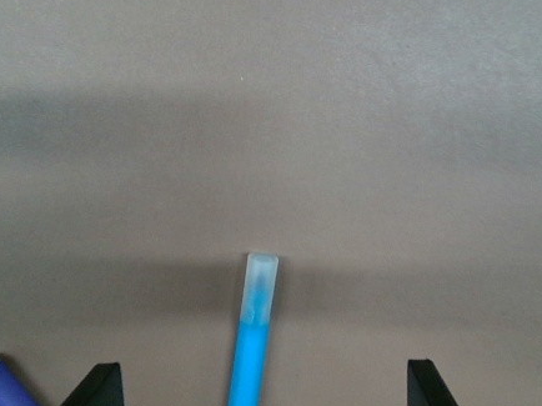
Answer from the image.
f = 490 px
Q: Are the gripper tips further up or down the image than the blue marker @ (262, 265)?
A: Down.
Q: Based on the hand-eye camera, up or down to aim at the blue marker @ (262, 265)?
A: Up.
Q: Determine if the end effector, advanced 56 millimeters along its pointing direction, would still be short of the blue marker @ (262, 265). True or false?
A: True.
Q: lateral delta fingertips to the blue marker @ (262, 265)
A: 6 millimeters left.
